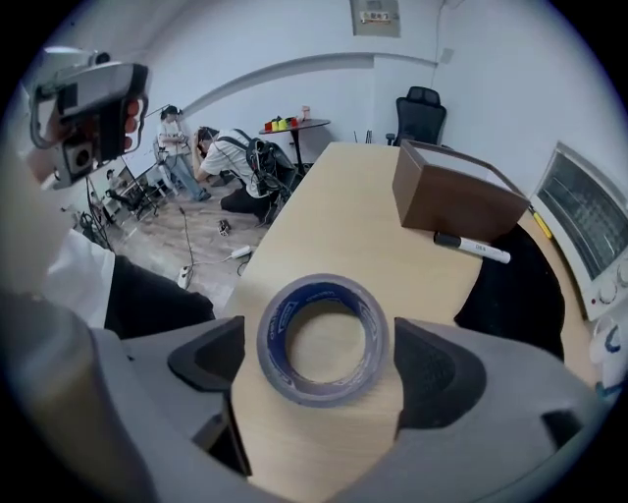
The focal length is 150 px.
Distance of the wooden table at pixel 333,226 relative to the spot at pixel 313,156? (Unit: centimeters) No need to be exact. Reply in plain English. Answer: I'd say 214cm.
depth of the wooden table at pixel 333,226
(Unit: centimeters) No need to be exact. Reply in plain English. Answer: The depth is 22cm.
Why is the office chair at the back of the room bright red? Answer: The office chair at the back is actually black, not bright red.
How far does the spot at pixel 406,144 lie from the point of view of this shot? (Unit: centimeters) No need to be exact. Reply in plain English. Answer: Estimated at 19cm.
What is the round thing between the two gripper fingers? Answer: It's a roll of tape.
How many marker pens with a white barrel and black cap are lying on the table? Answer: Just one.
